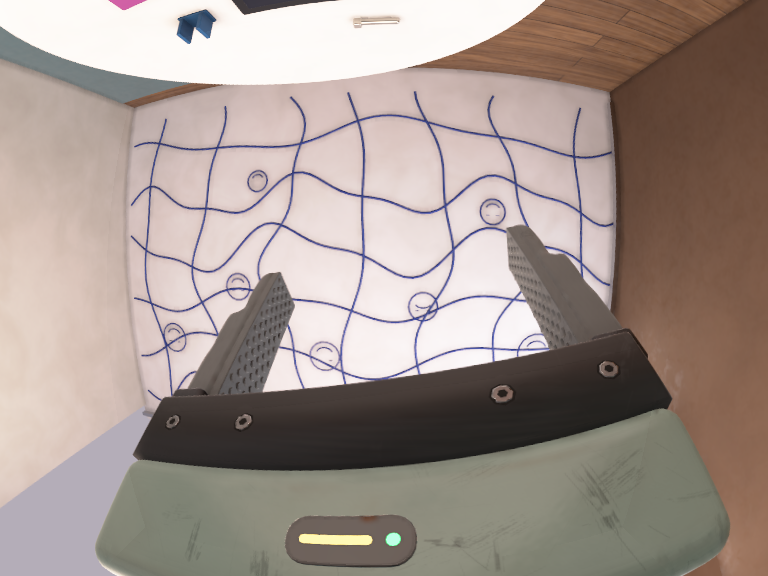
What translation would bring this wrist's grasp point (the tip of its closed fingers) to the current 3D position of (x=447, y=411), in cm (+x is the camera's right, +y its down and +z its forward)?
(0.7, 3.0, -9.5)

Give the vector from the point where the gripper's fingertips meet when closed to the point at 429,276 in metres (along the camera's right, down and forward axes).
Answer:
(0.275, -0.062, 2.003)

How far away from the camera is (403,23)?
0.502m

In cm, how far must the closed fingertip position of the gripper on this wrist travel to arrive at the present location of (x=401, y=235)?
200.6

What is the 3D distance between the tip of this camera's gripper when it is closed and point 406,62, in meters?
0.700

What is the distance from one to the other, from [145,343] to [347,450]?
304.1 cm

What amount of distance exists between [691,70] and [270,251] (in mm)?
2690

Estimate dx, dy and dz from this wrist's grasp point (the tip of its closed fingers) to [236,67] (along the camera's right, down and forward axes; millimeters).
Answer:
(-332, -482, 479)

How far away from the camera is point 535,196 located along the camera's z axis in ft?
6.684

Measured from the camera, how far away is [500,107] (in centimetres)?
196.8

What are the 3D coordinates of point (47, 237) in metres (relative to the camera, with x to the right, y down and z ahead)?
(-2.098, -0.315, 1.475)

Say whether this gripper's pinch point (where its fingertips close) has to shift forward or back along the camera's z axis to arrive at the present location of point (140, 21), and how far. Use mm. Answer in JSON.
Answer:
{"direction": "forward", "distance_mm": 224}

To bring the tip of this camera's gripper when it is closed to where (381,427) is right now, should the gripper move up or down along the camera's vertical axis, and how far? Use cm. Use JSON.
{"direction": "down", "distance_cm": 3.2}

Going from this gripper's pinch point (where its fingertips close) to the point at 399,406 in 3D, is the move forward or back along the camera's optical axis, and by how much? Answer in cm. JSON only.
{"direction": "back", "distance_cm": 9.2}

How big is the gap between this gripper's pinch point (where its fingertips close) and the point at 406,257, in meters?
2.008

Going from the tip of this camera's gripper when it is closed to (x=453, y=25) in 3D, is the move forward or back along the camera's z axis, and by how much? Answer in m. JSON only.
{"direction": "forward", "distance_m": 0.345}

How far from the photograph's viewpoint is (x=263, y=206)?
2160mm

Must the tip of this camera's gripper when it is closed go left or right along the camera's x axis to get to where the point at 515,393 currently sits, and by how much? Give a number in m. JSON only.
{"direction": "right", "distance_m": 0.018}

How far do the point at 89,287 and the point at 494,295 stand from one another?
2.785 m

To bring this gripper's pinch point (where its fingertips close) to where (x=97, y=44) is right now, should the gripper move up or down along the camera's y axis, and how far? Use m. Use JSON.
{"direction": "up", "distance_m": 0.449}
